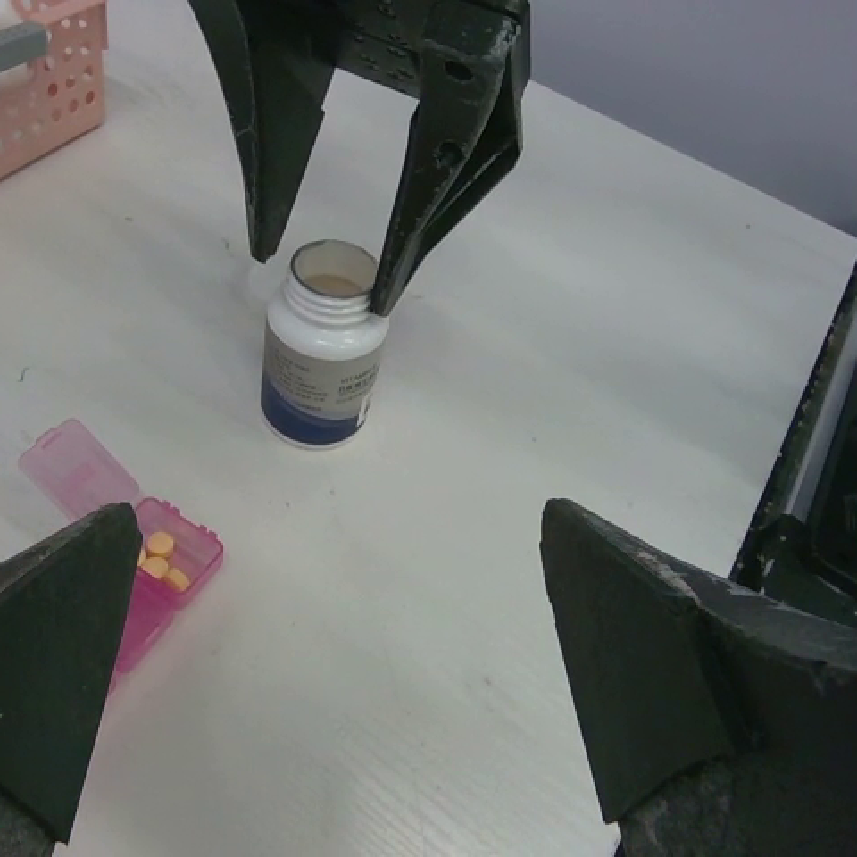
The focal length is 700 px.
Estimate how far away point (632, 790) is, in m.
0.103
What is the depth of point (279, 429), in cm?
31.1
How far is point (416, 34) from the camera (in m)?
0.195
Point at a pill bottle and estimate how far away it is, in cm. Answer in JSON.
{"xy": [324, 331], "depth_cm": 26.4}
